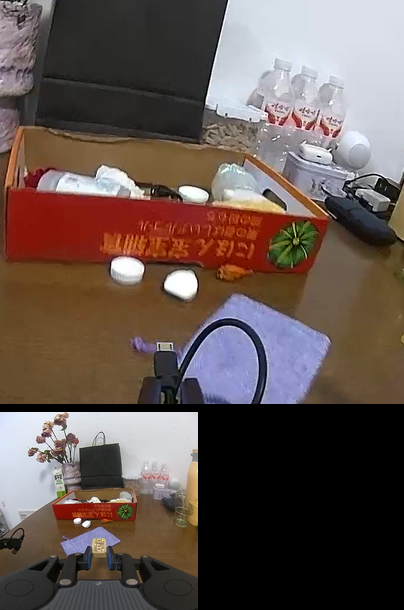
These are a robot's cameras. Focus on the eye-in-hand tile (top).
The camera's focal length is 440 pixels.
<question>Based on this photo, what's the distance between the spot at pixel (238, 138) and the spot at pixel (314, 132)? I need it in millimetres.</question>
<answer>181 millimetres</answer>
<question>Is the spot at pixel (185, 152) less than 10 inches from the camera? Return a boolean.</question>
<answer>False</answer>
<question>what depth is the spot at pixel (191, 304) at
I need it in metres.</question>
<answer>0.372 metres</answer>
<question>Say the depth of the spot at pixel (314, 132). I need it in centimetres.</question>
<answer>82.7 centimetres</answer>
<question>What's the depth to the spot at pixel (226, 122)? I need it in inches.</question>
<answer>28.3 inches</answer>
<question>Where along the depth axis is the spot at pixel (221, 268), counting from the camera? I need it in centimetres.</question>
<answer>42.9 centimetres</answer>
